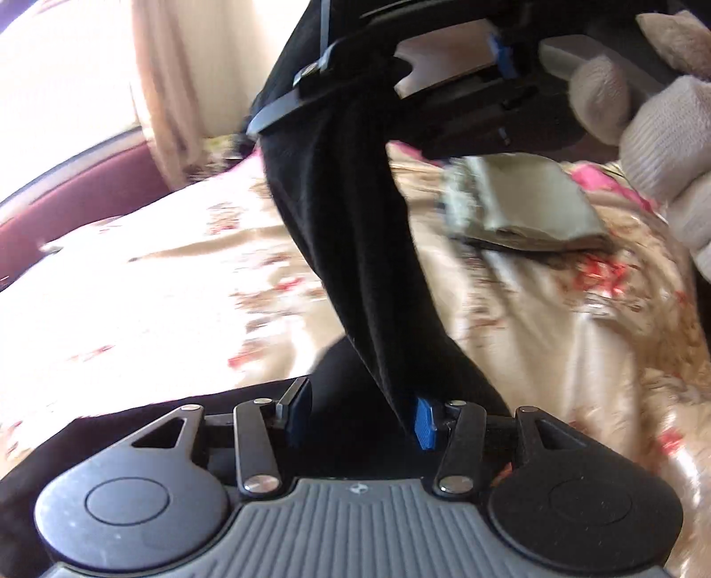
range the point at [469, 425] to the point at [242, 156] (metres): 1.75
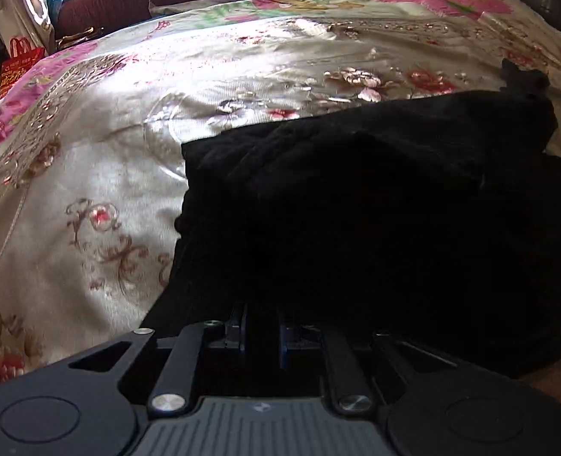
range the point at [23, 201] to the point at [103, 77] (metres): 0.33
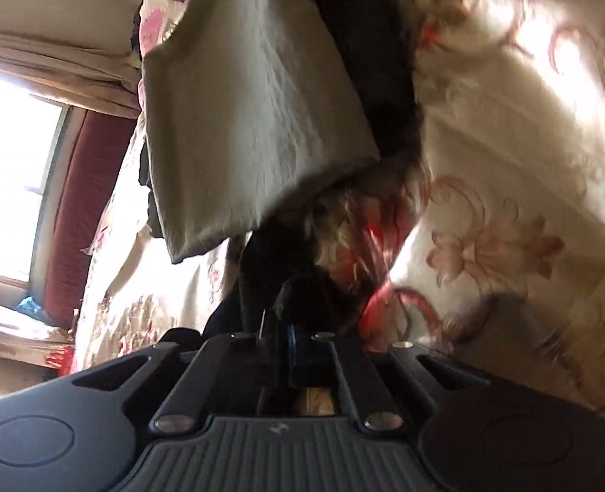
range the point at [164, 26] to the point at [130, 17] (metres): 1.76
